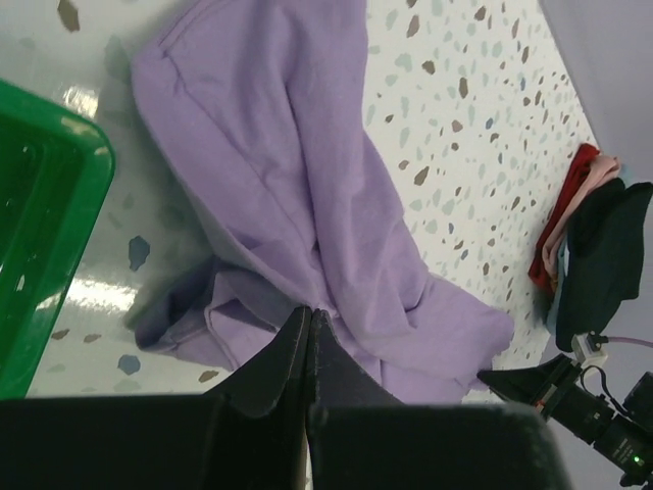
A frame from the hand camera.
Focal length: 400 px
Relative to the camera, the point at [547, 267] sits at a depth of 63.4 cm.
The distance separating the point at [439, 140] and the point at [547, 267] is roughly 36.1 cm.
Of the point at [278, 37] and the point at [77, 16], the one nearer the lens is the point at [77, 16].
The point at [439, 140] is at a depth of 40.0 cm.
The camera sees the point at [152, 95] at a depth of 21.2 cm.
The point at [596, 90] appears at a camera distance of 61.9 cm.
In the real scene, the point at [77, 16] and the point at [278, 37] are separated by 10.8 cm, point to point.
